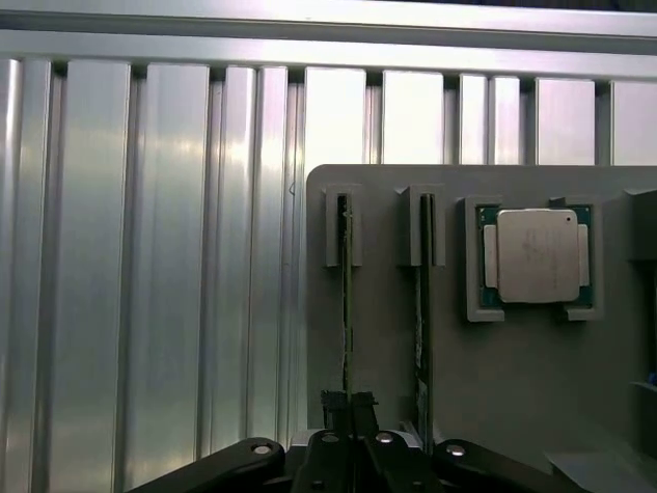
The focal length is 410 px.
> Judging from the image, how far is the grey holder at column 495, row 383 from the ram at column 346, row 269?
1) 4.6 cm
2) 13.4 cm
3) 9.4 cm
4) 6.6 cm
3)
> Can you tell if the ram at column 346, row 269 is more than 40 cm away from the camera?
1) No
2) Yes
1)
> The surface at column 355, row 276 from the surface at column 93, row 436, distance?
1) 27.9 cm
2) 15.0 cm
2)
